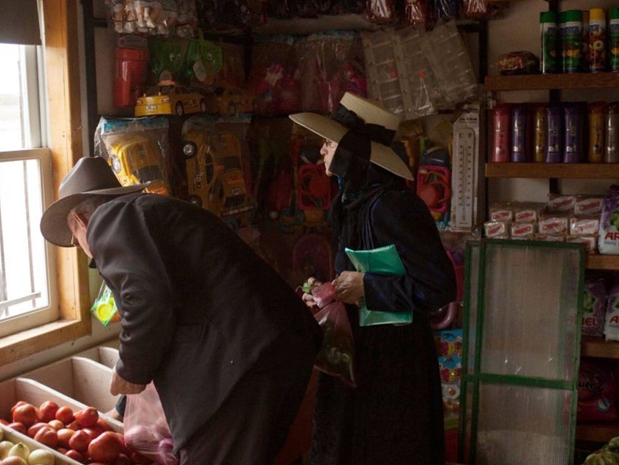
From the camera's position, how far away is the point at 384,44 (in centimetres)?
434

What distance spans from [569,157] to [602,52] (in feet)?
1.45

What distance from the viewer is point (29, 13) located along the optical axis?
338cm

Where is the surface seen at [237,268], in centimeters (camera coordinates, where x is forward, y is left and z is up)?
(243, 19, -10)

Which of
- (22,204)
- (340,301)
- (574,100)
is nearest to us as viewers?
(340,301)

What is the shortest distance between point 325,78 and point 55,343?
1856 millimetres

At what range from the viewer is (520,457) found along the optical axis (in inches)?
142

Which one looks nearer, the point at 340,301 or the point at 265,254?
the point at 340,301

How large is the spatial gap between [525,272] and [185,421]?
1.70m

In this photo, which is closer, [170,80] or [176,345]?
[176,345]

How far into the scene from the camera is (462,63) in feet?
13.7

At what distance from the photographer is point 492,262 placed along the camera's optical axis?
364cm

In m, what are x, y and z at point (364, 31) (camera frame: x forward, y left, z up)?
(4.40, -0.27, 0.98)

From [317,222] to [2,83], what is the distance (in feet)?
5.77

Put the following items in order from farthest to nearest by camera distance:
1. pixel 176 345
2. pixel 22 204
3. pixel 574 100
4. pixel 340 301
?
pixel 574 100
pixel 22 204
pixel 340 301
pixel 176 345

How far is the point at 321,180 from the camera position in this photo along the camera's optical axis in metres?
4.48

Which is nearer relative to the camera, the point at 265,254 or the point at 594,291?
the point at 594,291

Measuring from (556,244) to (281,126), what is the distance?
1.70 m

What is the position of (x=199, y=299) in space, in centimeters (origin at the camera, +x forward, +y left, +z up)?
(243, 30, -18)

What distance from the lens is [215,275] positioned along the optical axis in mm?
2416

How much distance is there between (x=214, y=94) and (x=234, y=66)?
0.37 meters

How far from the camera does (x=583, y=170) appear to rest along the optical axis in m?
3.69

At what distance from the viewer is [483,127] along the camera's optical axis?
14.0 ft
